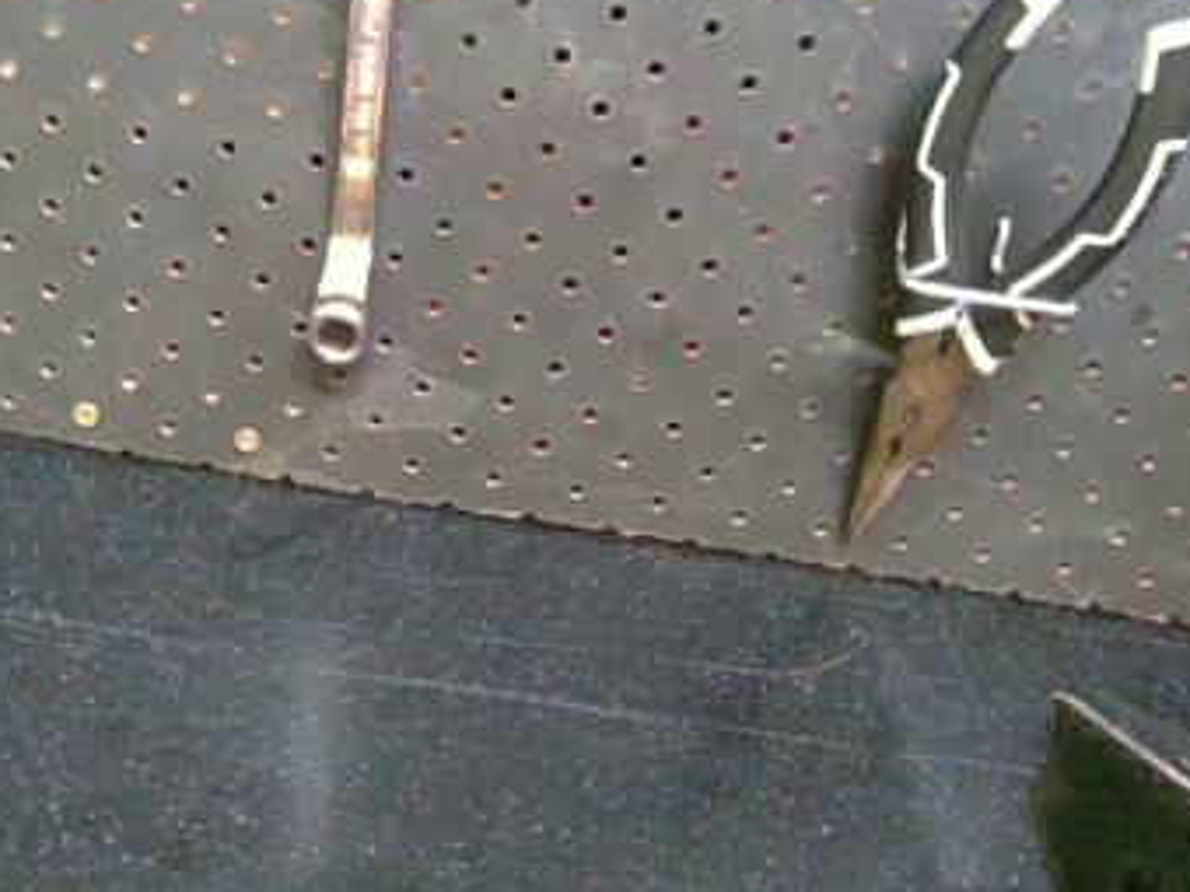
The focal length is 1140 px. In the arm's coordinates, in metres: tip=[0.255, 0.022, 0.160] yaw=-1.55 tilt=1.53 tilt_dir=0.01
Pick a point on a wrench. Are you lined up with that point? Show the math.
Wrench: pixel (365, 43)
Going straight down, the gripper lands: below the picture
Gap right in the picture ≈ -0.042 m
Gap up in the picture ≈ 0.242 m
Picture right, in the arm's axes = (cos(yaw), sin(yaw)) = (cos(-1.55), sin(-1.55)) = (0.021, -1.000)
Picture up, in the arm's axes = (-sin(yaw), cos(yaw)) = (1.000, 0.021)
Move = gap right × picture right + gap up × picture up = -0.042 × (0.021, -1.000) + 0.242 × (1.000, 0.021) = (0.241, 0.047) m
Goal = tip + move = (0.255, 0.022) + (0.241, 0.047) = (0.496, 0.069) m
Distance to move = √(0.241² + 0.047²) = 0.246 m
Lined up (within 0.02 m)? 0.246 ≥ 0.02, so no
